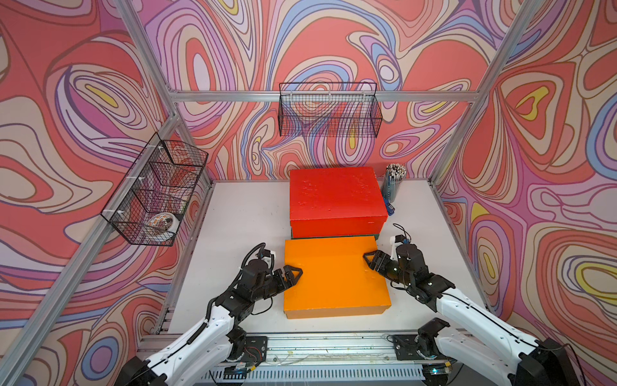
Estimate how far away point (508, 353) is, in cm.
43.7
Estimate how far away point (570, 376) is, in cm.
41.2
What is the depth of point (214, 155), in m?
1.141
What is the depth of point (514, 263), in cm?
76.7
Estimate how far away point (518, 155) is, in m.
0.749
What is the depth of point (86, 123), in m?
0.586
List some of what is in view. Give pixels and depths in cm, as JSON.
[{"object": "patterned bowl in basket", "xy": [162, 226], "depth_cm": 70.9}, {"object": "clear cup of pencils", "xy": [395, 174], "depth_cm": 100.1}]
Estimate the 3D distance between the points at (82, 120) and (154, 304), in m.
0.612
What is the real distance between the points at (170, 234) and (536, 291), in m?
1.075
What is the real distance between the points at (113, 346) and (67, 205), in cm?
41.3
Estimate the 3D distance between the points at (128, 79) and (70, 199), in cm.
41.0
